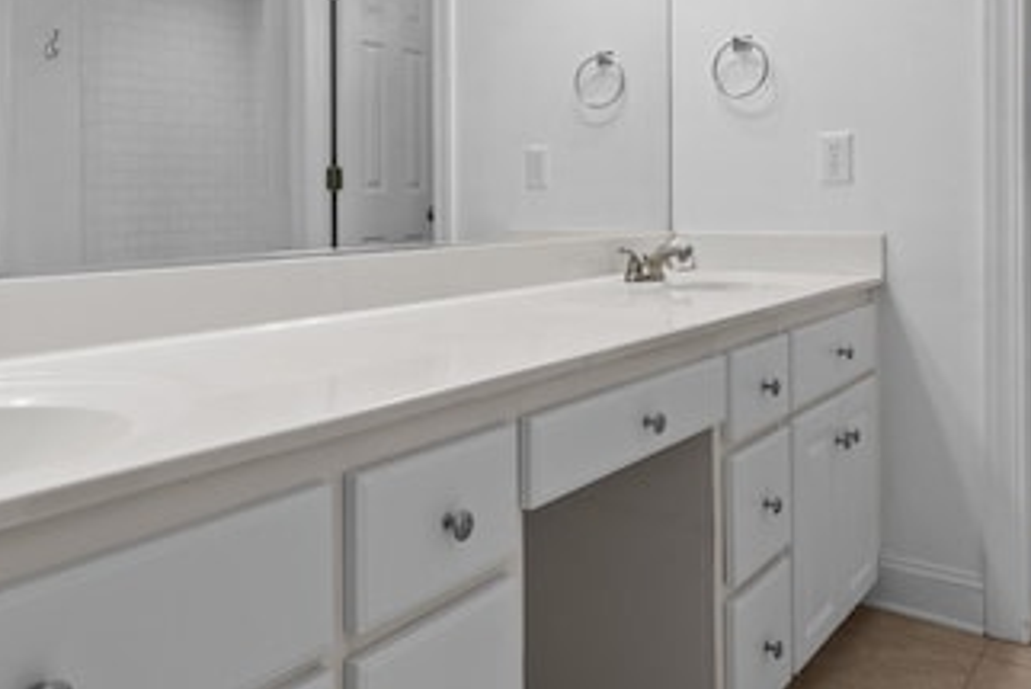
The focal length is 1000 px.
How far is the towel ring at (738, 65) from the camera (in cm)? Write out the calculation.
Endpoints: (741, 34), (741, 103)
Real size ≈ 17.4 cm
Apparent size = 103 - 34 = 69 px
Depth = focal length * real size / apparent size = 1000 * 17.4 / 69 = 252.2 cm
